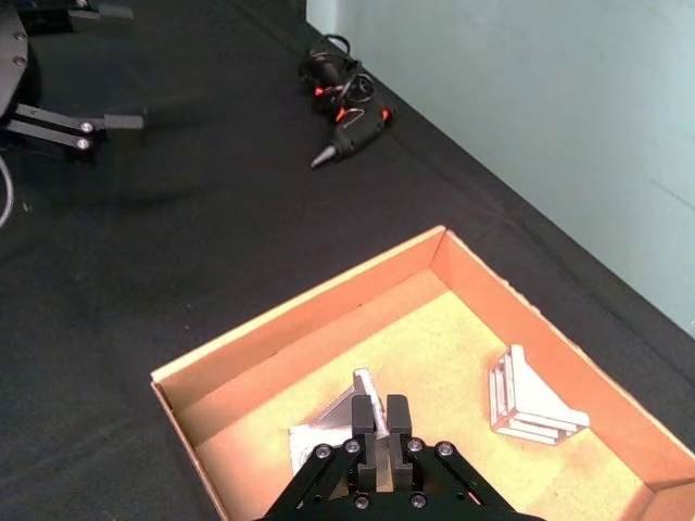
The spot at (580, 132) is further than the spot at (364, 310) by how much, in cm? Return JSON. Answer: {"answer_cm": 30.9}
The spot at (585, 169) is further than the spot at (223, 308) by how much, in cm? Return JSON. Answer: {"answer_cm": 33.6}
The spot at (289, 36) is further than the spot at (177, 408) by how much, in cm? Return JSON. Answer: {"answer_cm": 30.0}
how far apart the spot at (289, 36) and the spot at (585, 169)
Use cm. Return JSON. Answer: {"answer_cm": 44.4}
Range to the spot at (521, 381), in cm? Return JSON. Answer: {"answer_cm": 23.1}
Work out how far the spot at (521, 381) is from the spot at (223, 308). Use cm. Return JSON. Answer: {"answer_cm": 18.0}
